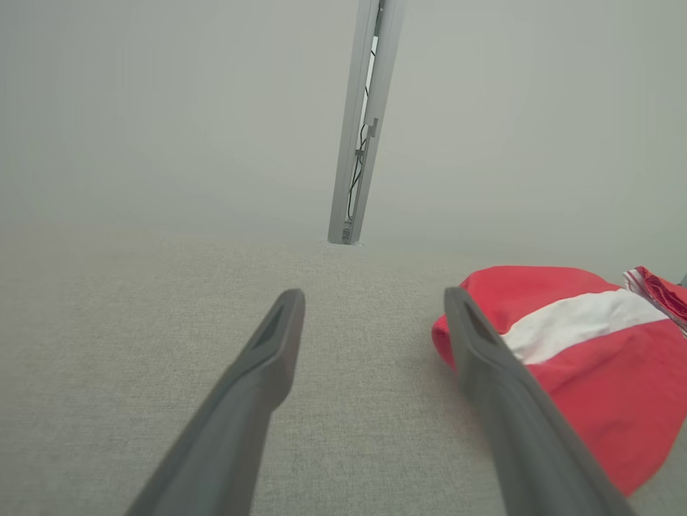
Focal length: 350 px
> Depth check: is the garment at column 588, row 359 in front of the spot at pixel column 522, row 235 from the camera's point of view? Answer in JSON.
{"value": true}
